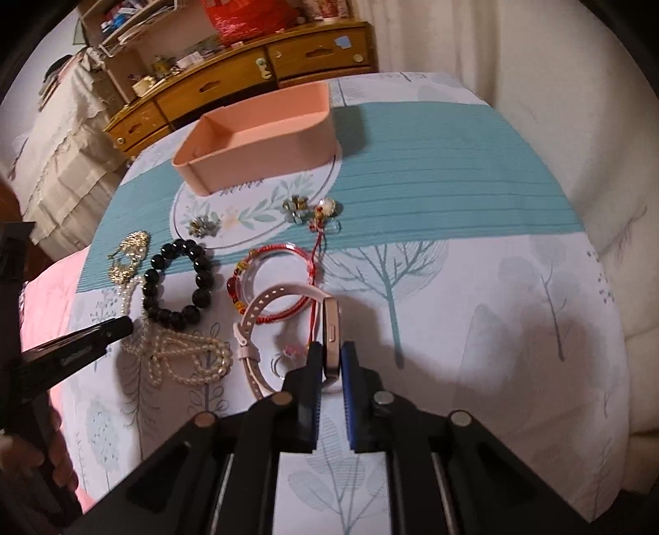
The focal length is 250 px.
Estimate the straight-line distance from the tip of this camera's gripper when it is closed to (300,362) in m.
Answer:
0.030

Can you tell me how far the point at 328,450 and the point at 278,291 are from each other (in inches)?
4.05

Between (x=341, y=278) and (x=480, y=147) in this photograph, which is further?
(x=480, y=147)

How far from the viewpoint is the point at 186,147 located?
23.0cm

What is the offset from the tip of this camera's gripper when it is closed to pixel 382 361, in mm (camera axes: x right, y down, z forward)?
(29, 9, 12)

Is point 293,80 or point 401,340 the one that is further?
point 293,80

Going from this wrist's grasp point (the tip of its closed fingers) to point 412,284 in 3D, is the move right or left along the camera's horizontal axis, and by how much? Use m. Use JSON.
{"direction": "right", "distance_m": 0.051}

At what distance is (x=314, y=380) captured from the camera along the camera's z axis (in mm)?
88

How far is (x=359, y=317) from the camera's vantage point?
156 mm

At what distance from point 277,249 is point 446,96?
1.082 feet

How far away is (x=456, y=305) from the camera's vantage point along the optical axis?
14.6cm

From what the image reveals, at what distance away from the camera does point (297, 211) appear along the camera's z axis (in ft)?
0.632

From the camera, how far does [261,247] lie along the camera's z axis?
0.192m

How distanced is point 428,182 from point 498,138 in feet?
0.450

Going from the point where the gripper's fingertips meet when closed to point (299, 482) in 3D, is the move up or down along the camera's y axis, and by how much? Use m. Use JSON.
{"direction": "down", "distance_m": 0.084}

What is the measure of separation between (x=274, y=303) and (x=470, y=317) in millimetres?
130

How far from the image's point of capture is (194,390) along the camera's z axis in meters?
0.152

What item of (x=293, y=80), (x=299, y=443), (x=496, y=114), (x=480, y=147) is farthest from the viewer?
(x=293, y=80)

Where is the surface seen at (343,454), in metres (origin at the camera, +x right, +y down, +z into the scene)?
(0.007, 0.099, 0.121)

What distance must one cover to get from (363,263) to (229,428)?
132 mm

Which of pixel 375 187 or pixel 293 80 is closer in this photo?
pixel 375 187

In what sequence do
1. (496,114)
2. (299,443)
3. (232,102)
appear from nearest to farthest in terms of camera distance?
(299,443), (496,114), (232,102)

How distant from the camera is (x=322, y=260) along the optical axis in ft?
0.582

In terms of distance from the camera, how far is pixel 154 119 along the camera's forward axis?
69.3 cm

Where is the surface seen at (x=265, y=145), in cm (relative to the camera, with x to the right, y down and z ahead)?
(-5.8, -12.1, 19.3)

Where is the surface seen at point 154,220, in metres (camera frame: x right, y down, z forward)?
(-0.218, -0.077, 0.248)

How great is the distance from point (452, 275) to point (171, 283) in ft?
0.760
